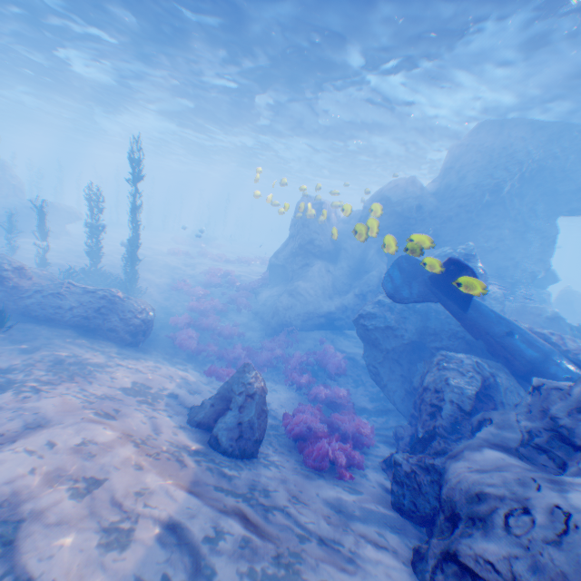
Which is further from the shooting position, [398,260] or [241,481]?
[398,260]

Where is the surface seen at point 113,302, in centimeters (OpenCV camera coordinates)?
(-713, 49, 1173)

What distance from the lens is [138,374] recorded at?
8945 millimetres

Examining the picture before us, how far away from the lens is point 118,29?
14.7 m

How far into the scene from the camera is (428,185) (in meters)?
18.7

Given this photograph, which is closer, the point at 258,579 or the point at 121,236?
the point at 258,579

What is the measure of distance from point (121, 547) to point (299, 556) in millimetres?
2155

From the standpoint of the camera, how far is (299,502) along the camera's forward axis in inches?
204

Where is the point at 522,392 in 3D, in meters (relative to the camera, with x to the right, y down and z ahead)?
(6.91, 3.04, 8.66)

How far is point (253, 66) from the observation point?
16078 millimetres

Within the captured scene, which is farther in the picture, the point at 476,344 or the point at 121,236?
the point at 121,236

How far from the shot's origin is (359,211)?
20.2 metres

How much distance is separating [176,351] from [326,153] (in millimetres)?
26845

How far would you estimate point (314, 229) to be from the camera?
17672 mm

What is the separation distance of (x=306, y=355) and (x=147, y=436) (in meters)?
9.74

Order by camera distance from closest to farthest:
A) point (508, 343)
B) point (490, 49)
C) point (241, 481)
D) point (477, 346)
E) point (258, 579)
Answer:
1. point (258, 579)
2. point (241, 481)
3. point (508, 343)
4. point (477, 346)
5. point (490, 49)

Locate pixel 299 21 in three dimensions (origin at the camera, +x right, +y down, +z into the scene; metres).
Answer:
(0.35, -11.05, 11.93)

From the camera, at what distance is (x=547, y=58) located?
11617 mm

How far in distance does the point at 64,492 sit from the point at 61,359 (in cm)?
581

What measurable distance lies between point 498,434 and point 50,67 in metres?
32.5

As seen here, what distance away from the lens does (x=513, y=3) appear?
941cm

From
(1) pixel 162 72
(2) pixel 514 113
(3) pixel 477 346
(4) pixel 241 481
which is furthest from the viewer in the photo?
(1) pixel 162 72

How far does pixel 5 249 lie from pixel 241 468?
76.1 feet
